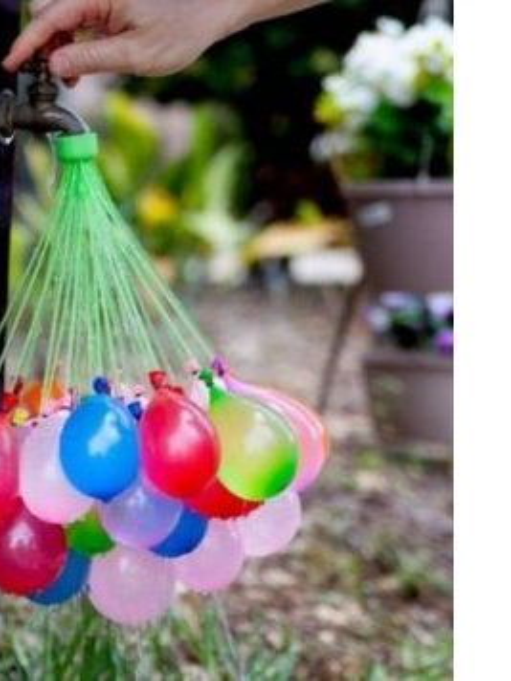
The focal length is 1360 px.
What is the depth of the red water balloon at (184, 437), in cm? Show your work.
Edges: (178, 392), (178, 499)
Physical size ≈ 8.3 cm
Size in pixels = 499 − 392 = 107 px
Distance from the camera = focal length × physical size ÷ size in pixels = 1360 × 8.3 ÷ 107 = 105.5 cm
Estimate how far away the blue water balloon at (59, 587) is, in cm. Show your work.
Edges: (87, 556), (44, 606)
Physical size ≈ 5.9 cm
Size in pixels = √((87 − 44)² + (606 − 556)²) = 66 px
Distance from the camera = focal length × physical size ÷ size in pixels = 1360 × 5.9 ÷ 66 = 121.6 cm
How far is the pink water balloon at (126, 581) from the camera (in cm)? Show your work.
Edges: (87, 586), (175, 586)
Physical size ≈ 7.7 cm
Size in pixels = 175 − 87 = 88 px
Distance from the camera = focal length × physical size ÷ size in pixels = 1360 × 7.7 ÷ 88 = 119.0 cm
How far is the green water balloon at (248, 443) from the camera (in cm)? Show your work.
Edges: (251, 398), (251, 501)
Physical size ≈ 8.4 cm
Size in pixels = 501 − 398 = 103 px
Distance from the camera = focal length × physical size ÷ size in pixels = 1360 × 8.4 ÷ 103 = 110.9 cm
